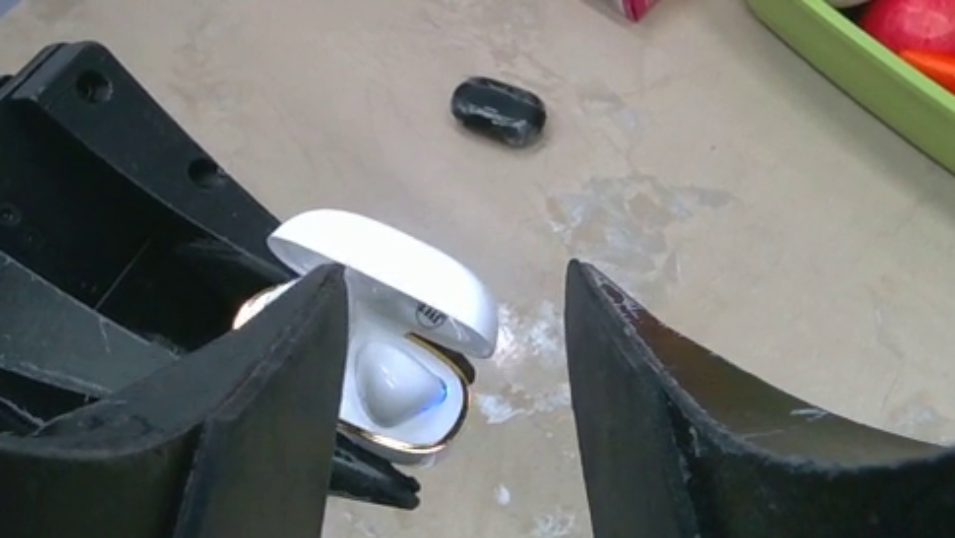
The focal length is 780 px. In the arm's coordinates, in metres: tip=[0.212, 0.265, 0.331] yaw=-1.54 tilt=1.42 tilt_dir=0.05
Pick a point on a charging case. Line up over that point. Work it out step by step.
Charging case: at (416, 302)
Where the gripper would land: (459, 292)
Offset right in the image ≈ -0.008 m
Offset up in the image ≈ -0.001 m
Image right, in the arm's axes = (cos(yaw), sin(yaw)) = (cos(-1.54), sin(-1.54)) = (0.031, -1.000)
Image up, in the arm's axes = (-sin(yaw), cos(yaw)) = (1.000, 0.031)
Move = offset right × image right + offset up × image up = -0.008 × (0.031, -1.000) + (-0.001) × (1.000, 0.031) = (-0.001, 0.008) m
Goal = tip + move = (0.212, 0.265) + (-0.001, 0.008) = (0.211, 0.273) m
Distance to move = √((-0.001)² + 0.008²) = 0.008 m
Lined up before the move (within 0.02 m)? 0.008 < 0.02, so yes
